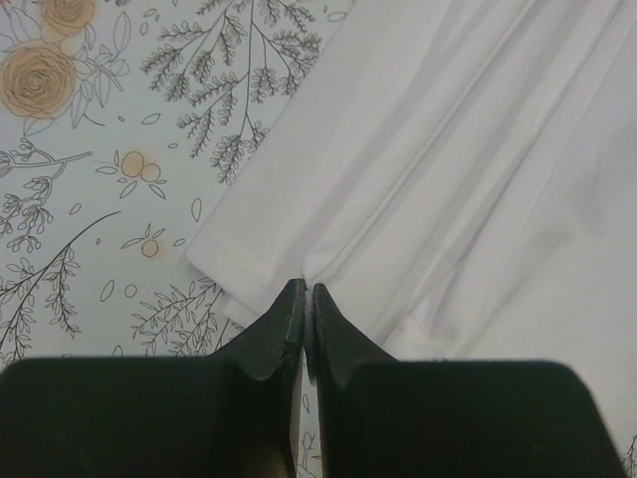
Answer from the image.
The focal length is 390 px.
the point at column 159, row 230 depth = 0.189 m
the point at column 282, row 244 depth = 0.184 m
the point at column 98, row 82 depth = 0.193 m
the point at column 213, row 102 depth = 0.193 m
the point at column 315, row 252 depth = 0.183 m
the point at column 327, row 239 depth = 0.183 m
